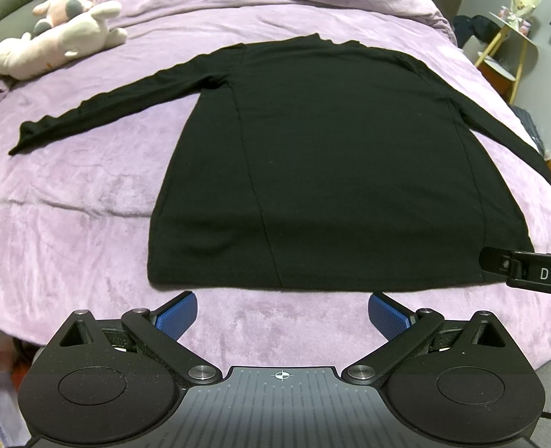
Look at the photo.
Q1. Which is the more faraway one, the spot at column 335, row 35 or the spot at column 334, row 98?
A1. spot at column 335, row 35

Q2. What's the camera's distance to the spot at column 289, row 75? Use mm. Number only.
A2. 390

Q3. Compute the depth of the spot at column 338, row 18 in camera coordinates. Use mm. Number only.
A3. 606

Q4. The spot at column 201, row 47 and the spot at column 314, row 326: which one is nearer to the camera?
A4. spot at column 314, row 326

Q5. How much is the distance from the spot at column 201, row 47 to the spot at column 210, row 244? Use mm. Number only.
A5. 479

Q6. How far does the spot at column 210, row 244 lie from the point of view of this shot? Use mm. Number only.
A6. 240

